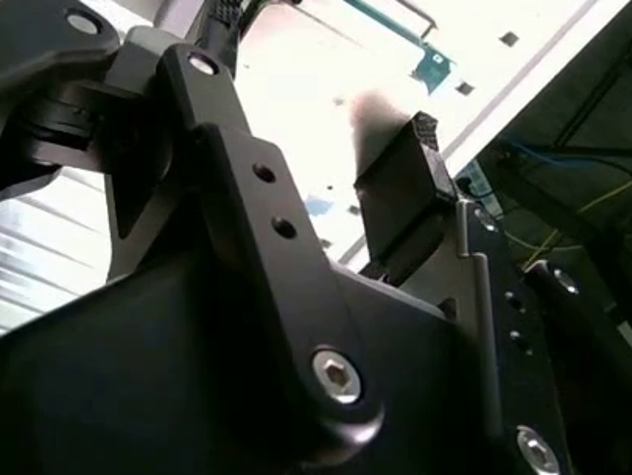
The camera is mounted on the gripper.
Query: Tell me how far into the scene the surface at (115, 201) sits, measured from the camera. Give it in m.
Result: Close to 0.115 m.
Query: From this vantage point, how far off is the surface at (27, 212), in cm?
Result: 43.6 cm, roughly.
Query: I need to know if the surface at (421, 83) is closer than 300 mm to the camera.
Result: yes
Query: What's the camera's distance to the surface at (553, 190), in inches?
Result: About 59.2 in from the camera.
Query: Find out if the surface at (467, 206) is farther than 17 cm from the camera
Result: no
